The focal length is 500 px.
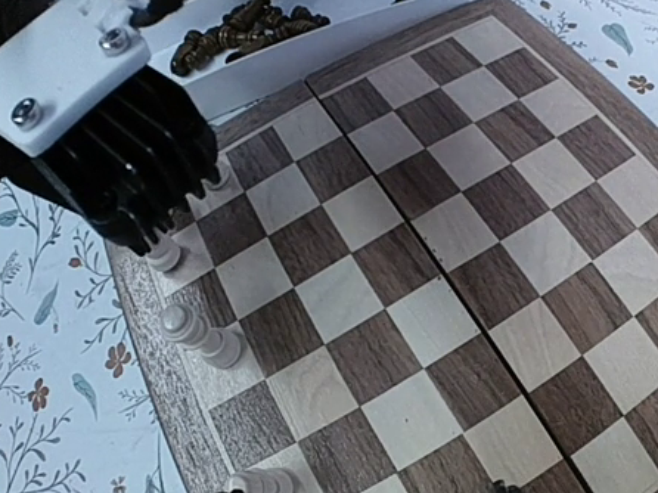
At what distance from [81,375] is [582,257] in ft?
0.875

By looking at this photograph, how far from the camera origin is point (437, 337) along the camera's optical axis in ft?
0.654

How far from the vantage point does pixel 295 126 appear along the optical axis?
265 mm

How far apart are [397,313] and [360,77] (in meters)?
0.139

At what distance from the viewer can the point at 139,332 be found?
0.233 meters

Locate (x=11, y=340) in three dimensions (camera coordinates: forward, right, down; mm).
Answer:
(281, -208, 60)

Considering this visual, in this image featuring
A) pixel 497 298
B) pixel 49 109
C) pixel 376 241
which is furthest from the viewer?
pixel 376 241

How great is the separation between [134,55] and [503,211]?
17.2 cm

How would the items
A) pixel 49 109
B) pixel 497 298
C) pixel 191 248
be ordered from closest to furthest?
pixel 49 109, pixel 497 298, pixel 191 248

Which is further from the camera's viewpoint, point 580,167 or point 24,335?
point 24,335

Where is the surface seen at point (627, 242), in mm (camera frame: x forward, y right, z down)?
(197, 133, -2)

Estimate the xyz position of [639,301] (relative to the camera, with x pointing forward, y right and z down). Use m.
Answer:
(0.185, 0.132, 0.023)

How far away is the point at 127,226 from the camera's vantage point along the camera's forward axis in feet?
0.327

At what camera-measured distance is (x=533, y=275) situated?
0.201 m

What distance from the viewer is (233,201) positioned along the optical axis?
0.829 feet

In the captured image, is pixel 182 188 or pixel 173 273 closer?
pixel 182 188

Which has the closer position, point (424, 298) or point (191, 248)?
point (424, 298)

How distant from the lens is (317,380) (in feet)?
0.667

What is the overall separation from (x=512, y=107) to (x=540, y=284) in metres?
0.099

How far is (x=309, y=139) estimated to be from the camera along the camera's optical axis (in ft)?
0.849

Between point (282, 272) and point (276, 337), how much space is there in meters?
0.030

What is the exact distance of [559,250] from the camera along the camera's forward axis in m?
0.203

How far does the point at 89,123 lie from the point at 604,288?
197 mm
